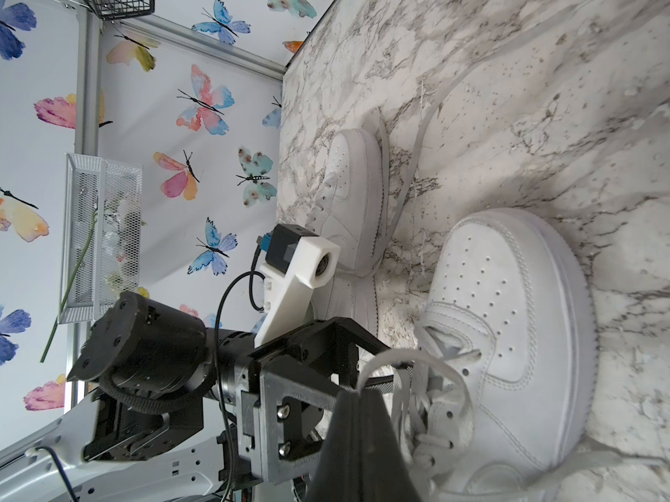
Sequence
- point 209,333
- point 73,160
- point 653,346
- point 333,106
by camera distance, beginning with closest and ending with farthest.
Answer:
1. point 653,346
2. point 209,333
3. point 333,106
4. point 73,160

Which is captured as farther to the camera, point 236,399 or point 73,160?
point 73,160

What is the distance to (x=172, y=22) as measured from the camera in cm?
65.5

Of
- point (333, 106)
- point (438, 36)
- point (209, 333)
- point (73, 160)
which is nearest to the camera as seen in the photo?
point (209, 333)

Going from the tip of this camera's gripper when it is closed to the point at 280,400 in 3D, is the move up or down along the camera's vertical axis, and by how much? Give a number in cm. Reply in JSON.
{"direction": "down", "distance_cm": 2.7}

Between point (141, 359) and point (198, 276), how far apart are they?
622 mm

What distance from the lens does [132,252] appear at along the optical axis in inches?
21.16

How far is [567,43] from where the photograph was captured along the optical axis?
0.181 meters

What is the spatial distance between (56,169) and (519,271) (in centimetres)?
83.8

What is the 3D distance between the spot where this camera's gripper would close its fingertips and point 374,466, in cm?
3.2

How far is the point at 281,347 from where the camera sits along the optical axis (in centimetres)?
20.5

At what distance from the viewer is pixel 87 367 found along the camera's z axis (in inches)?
6.65

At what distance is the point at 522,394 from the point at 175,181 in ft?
2.559

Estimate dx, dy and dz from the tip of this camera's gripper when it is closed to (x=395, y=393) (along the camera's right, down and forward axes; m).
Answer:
(0.034, 0.038, 0.091)

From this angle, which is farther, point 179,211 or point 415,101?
point 179,211

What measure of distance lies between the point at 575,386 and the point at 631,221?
0.308 feet

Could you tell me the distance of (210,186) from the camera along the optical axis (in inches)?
29.42

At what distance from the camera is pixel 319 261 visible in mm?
186

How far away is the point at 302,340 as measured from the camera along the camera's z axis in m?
0.200

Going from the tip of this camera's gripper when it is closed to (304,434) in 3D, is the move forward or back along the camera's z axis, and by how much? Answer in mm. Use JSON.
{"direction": "forward", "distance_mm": 72}

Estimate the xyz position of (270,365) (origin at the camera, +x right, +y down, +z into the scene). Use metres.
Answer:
(-0.037, 0.063, 0.168)

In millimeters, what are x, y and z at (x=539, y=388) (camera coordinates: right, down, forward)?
(118, 74, 156)

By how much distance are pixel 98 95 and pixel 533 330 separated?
83.6 centimetres

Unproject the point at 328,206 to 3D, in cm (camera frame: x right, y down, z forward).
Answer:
(-0.7, -4.8, 33.0)

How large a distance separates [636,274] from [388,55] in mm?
334

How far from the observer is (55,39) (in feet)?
1.946

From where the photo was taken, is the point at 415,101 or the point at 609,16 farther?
the point at 415,101
